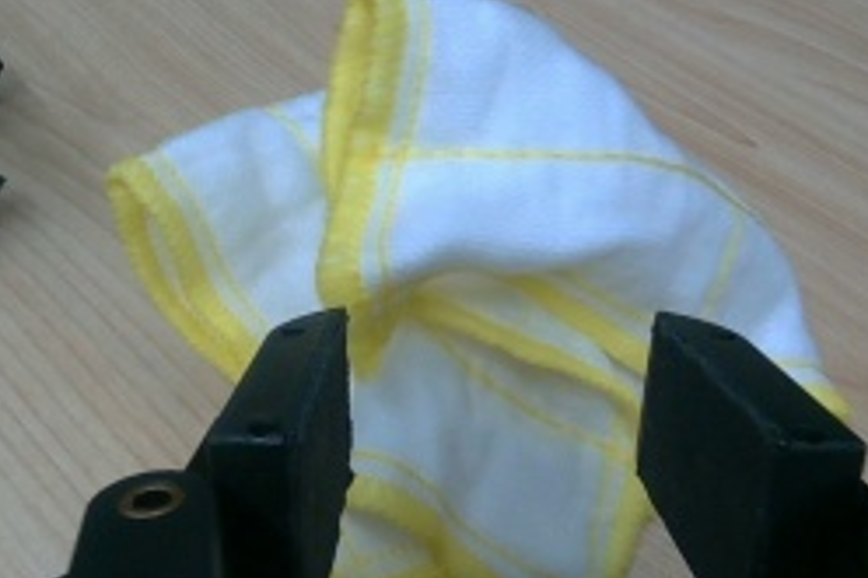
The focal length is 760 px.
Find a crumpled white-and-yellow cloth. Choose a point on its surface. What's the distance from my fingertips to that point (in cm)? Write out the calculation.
Where the fingertips would meet: pixel (482, 383), depth: about 11.2 cm
Crumpled white-and-yellow cloth: pixel (505, 303), depth: about 15.6 cm
Forward = object depth - fingertip depth = 15.6 - 11.2 = 4.4 cm
Right of the fingertips: about 0.8 cm
Down from the fingertips: about -1.4 cm
Straight-line distance = sqrt(forward^2 + right^2 + down^2) = sqrt(4.4^2 + 0.8^2 + (-1.4)^2) = 4.7 cm
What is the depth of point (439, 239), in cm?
13.9
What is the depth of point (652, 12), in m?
0.298
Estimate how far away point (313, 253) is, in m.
0.189
